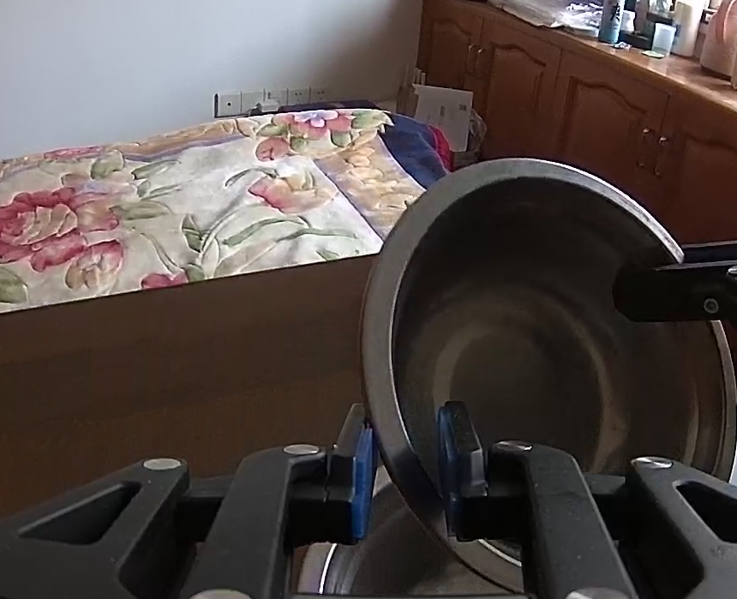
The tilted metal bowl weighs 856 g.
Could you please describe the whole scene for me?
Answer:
A black gripper with blue pads has its fingers on either side of the rim of a tilted, shiny metal bowl, with another round metal item below it and a second black tool touching the bowl at the right. Behind them is a bed with a floral cover beside a pale wall with a row of sockets. Brown wooden cabinets with assorted items on top stand along the right.
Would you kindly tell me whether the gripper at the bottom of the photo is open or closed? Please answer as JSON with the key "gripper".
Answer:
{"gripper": "open"}
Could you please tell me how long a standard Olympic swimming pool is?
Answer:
A standard Olympic swimming pool is 50 metres long.
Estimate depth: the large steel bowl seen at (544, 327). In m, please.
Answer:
0.206 m
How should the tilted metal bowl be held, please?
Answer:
Firmly, by its rim.
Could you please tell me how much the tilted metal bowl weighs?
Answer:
856 g
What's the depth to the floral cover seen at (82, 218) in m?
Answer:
1.039 m
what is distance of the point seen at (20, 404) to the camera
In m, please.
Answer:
0.340 m
